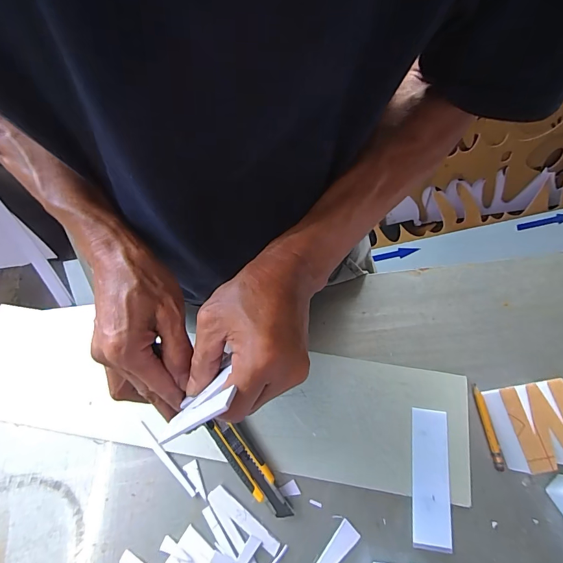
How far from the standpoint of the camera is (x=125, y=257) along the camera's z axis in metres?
0.263

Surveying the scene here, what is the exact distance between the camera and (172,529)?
1.260ft

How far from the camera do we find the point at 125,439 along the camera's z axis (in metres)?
0.416

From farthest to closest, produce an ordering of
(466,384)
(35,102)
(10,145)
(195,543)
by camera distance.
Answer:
(466,384), (195,543), (10,145), (35,102)

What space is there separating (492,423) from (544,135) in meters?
1.118

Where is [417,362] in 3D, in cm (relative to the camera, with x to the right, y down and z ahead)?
(16.6, 10.0, 44.7)

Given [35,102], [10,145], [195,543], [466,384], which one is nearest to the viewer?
[35,102]

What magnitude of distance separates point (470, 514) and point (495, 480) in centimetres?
4.6

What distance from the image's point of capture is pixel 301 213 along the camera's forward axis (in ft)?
0.957

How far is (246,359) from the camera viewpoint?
217 millimetres

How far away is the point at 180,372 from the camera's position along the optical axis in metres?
0.277

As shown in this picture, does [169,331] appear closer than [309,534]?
Yes

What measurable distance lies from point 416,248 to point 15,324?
1.171m

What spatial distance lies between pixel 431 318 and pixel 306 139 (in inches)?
12.44

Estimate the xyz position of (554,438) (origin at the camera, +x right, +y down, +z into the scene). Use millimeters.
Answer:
(279, 160, 377)

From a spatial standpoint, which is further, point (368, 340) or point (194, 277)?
point (368, 340)

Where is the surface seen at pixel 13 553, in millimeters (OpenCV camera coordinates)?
(-289, 293, 376)

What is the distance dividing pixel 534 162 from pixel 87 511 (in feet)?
4.980

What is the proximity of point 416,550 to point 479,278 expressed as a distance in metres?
0.324

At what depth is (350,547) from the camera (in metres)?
0.377

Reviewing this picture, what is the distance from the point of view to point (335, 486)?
396 millimetres

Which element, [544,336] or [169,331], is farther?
[544,336]

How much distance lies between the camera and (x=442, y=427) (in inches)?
16.34
